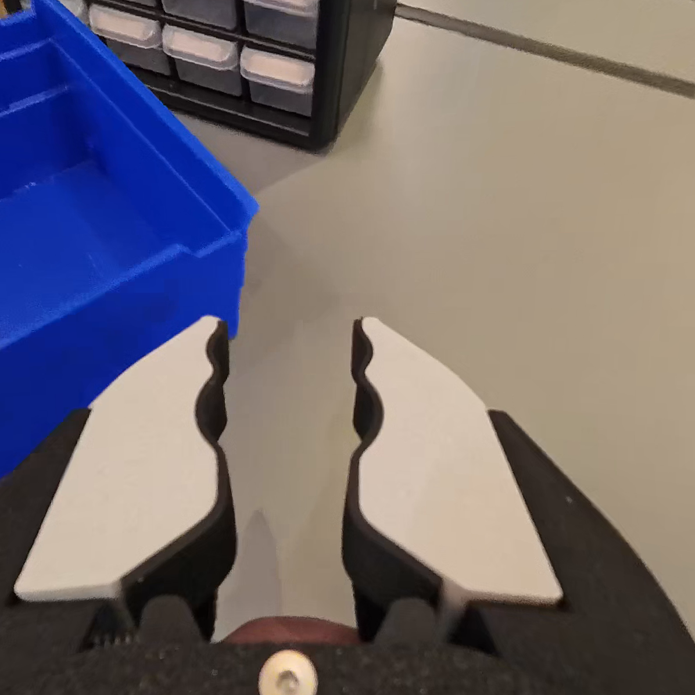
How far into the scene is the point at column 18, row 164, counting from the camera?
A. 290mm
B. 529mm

A

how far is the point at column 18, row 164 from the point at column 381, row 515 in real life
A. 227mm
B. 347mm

B

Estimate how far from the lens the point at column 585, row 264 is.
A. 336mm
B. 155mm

A

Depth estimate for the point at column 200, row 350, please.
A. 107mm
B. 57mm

A

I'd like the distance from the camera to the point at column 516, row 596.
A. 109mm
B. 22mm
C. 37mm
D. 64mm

D

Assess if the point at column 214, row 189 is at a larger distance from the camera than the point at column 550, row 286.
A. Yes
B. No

B

